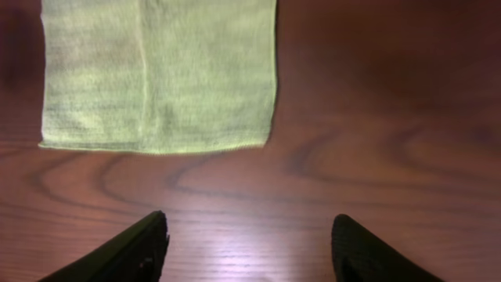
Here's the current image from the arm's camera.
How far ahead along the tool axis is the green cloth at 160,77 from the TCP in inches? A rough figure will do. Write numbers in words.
Eight inches
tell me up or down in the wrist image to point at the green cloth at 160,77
Up
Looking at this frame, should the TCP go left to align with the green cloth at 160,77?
Yes
